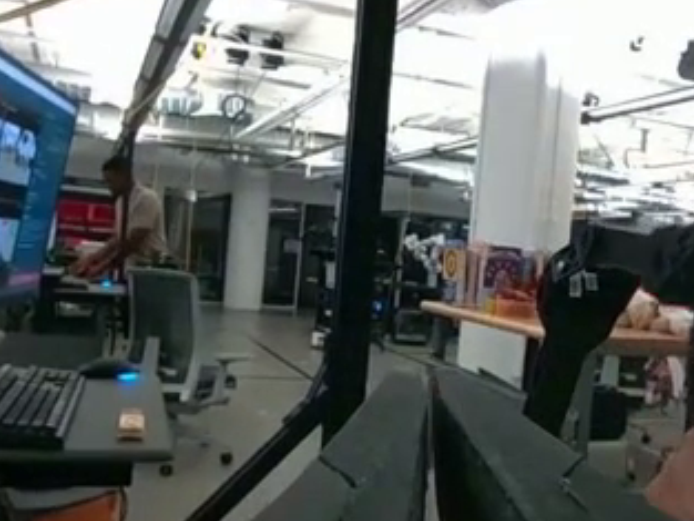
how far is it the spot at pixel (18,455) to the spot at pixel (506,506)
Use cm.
Around 112.7 centimetres.

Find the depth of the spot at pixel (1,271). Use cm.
Around 132.4 centimetres.

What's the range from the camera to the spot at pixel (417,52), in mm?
Around 4985 millimetres.

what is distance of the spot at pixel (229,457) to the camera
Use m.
Around 3.749 metres.

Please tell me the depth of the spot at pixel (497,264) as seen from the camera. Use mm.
Around 3950 millimetres.

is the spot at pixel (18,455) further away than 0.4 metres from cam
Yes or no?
Yes.

